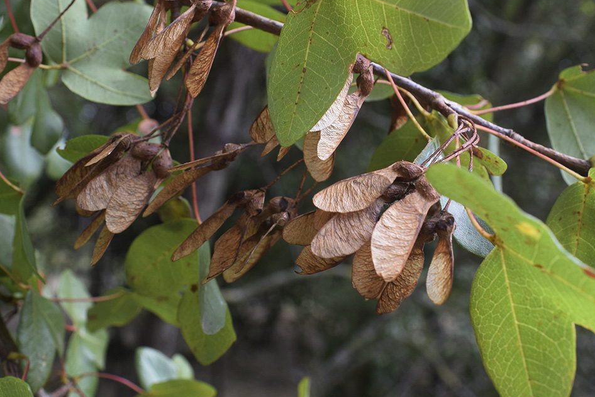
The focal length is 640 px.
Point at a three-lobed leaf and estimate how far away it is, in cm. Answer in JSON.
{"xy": [536, 304], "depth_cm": 11.7}
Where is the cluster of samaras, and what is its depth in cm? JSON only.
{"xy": [177, 31], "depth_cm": 12.0}
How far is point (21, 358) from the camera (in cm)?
16.9
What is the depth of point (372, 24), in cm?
12.8
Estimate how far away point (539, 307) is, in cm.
11.7
